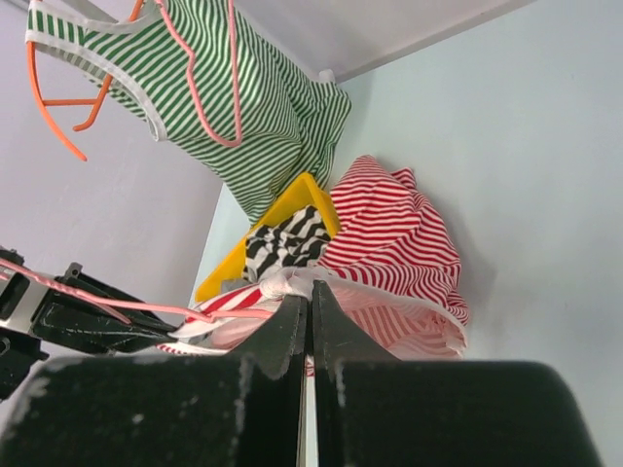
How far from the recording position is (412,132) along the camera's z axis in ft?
1.955

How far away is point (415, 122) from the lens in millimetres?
598

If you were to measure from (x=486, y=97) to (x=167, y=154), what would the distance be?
0.762 meters

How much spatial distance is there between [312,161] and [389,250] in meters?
0.296

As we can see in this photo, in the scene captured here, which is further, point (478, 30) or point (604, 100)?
point (478, 30)

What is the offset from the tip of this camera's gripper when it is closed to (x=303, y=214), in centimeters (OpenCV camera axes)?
(-2.1, -5.5, 52.0)

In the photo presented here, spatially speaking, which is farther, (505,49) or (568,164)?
(505,49)

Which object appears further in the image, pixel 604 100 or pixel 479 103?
pixel 479 103

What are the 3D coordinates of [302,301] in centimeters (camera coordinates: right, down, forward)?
(-0.4, 1.9, 11.2)

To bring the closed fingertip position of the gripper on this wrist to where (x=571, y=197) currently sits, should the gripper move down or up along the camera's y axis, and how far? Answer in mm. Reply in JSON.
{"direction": "up", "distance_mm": 58}

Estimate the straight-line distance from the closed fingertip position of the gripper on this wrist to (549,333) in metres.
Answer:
0.339

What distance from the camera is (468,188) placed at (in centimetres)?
49.5

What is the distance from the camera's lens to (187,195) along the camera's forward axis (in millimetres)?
1008

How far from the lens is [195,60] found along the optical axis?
499mm

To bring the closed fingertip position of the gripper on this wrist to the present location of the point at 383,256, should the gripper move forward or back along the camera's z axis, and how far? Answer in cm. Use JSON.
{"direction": "forward", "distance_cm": 33.4}

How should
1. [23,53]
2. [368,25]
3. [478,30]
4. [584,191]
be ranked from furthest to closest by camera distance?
1. [23,53]
2. [368,25]
3. [478,30]
4. [584,191]

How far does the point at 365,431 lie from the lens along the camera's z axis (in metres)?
0.031

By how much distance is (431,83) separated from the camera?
59.9cm

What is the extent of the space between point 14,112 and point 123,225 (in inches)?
11.93

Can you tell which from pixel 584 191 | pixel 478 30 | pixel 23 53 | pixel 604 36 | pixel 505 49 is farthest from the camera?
pixel 23 53

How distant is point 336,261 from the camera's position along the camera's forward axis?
51.7cm

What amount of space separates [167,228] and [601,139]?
892mm

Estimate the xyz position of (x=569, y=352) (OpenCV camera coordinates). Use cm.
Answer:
(24.5, 11.2, 36.2)

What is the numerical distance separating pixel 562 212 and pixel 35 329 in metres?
0.546

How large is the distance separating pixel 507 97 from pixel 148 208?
2.649 feet

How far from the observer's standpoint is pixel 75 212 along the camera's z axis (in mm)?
830

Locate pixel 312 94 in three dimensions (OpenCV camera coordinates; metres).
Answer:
(-0.006, -0.271, 0.728)
